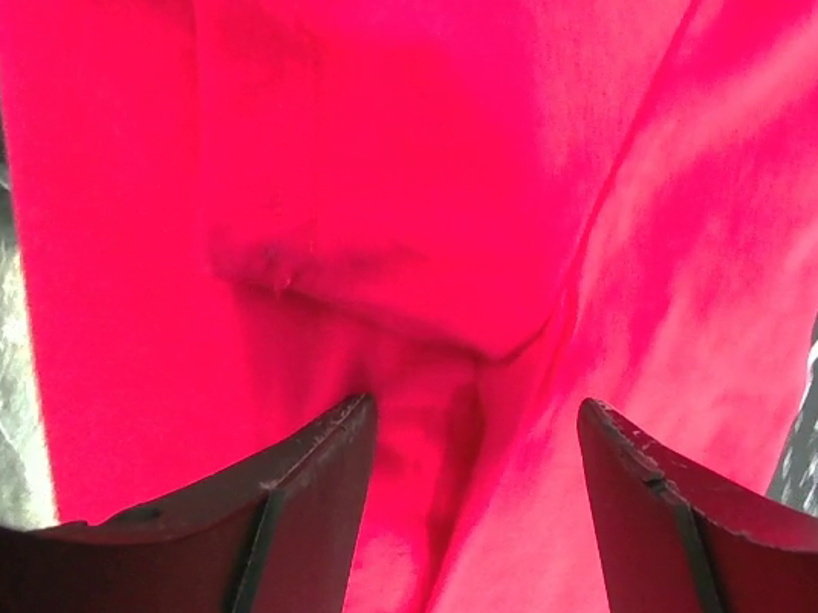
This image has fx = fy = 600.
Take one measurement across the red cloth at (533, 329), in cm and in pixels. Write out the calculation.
Actual size ≈ 20.5 cm
Opposite edges: (32, 329), (809, 329)
Apparent size = 809 - 32 = 777 px
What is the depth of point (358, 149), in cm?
12.8
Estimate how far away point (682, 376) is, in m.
0.17
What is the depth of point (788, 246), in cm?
17.3
